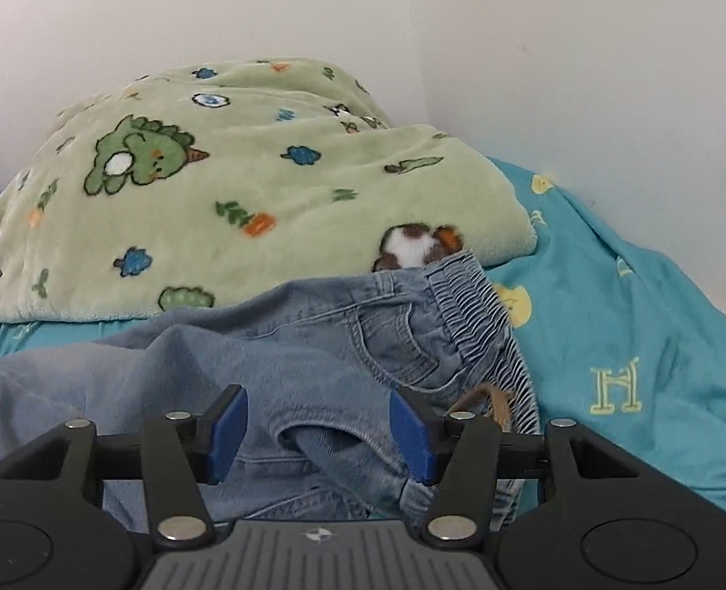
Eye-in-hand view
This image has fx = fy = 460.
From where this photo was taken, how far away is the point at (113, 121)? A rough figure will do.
It's 62 cm away.

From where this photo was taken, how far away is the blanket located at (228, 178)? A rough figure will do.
It's 56 cm away.

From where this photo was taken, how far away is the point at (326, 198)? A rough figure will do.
It's 53 cm away.

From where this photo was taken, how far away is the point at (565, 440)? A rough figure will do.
It's 8 cm away.

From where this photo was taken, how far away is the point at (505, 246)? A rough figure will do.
It's 46 cm away.

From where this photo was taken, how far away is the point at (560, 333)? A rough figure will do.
It's 36 cm away.

